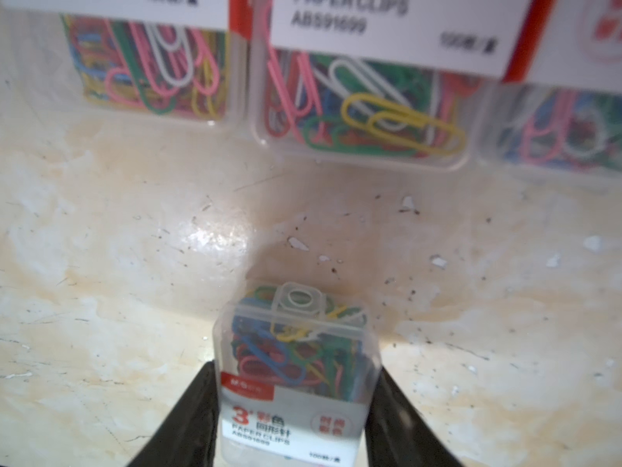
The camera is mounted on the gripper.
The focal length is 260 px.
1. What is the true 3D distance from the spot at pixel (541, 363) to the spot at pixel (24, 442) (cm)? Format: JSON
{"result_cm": 28.6}
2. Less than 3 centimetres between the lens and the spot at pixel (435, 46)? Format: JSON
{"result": false}
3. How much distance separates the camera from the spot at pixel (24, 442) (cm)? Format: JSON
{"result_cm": 15.3}
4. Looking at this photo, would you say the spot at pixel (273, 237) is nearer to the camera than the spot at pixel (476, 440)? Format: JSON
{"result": true}
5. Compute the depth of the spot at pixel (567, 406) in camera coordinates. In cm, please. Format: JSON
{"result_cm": 12.3}
